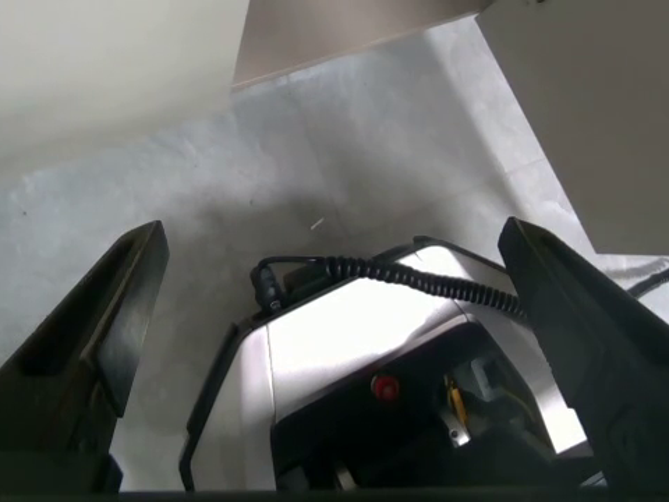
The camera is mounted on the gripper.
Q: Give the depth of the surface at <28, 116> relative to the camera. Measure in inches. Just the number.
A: 13.0
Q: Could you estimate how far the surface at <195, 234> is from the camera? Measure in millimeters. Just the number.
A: 632
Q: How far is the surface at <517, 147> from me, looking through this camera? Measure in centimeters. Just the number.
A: 77.3
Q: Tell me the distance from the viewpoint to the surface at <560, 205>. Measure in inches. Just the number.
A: 31.5
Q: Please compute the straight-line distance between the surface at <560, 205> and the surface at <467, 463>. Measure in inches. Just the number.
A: 18.9
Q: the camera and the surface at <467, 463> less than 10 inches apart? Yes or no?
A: no
